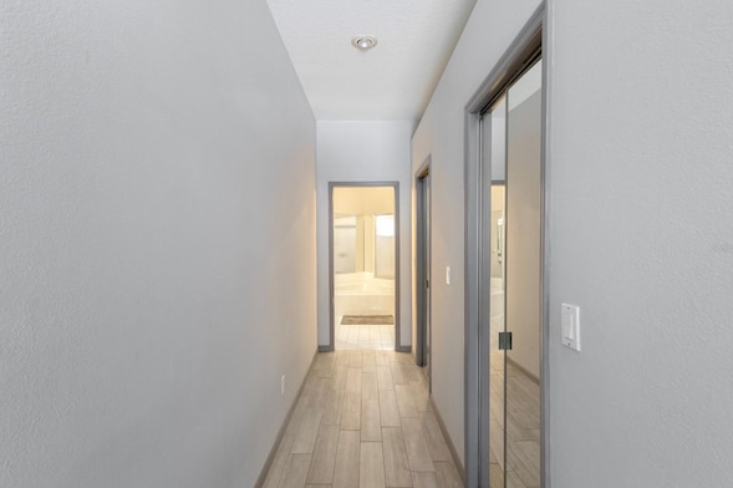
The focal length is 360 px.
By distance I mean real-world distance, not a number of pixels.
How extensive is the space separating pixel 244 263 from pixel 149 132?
2.77 feet

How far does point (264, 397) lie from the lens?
2.02 metres

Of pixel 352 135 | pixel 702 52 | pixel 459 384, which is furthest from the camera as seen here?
pixel 352 135

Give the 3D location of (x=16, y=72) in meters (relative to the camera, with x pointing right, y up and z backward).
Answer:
(-0.57, 0.28, -0.59)

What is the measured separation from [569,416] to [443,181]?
1.75 meters

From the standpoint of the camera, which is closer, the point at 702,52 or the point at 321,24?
the point at 702,52

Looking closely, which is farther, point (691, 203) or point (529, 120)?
point (529, 120)

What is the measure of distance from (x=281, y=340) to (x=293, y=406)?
704 millimetres

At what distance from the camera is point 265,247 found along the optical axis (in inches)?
81.2

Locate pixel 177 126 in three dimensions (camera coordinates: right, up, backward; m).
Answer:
(-0.57, 0.35, -1.08)

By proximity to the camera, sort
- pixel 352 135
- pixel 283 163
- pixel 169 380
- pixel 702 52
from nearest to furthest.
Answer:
pixel 702 52 → pixel 169 380 → pixel 283 163 → pixel 352 135

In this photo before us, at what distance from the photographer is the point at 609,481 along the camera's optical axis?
0.83 meters

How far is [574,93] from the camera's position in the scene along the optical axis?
3.13 ft

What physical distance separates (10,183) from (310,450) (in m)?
2.28

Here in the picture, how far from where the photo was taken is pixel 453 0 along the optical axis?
2109mm

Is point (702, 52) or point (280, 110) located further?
point (280, 110)

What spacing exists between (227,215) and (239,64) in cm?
70

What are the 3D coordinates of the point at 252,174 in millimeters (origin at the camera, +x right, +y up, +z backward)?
(-571, 343, -1804)

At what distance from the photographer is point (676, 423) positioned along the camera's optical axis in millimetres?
659

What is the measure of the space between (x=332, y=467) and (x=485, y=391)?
1036mm

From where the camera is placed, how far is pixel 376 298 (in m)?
6.45

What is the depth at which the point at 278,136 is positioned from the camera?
2.36m

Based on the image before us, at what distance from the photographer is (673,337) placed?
0.66m
